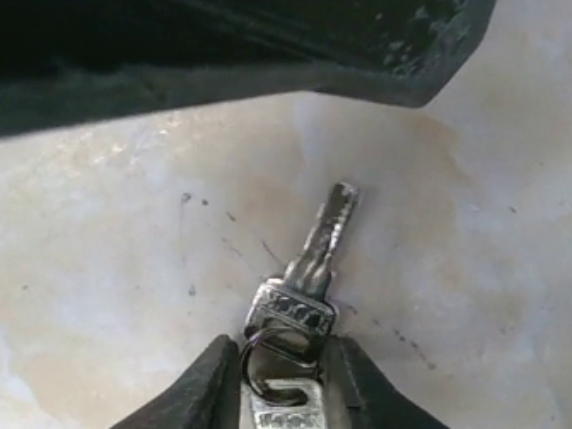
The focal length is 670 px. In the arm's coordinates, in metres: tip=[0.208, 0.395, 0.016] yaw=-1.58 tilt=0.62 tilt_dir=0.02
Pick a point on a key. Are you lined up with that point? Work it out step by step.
Key: at (291, 301)
Going straight down, the gripper lands at: (287, 347)
Error right in the image: about 0.001 m
Error up in the image: about 0.011 m
Image right, in the arm's axes = (cos(yaw), sin(yaw)) = (cos(-1.58), sin(-1.58)) = (-0.009, -1.000)
Image up, in the arm's axes = (-sin(yaw), cos(yaw)) = (1.000, -0.009)
Move = error right * image right + error up * image up = 0.001 * (-0.009, -1.000) + 0.011 * (1.000, -0.009) = (0.011, -0.001) m
Goal = tip + move = (0.208, 0.395) + (0.011, -0.001) = (0.219, 0.394) m
Length of the move = sqrt(0.011^2 + (-0.001)^2) = 0.011 m
Lined up (within 0.02 m)? 0.011 < 0.02, so yes
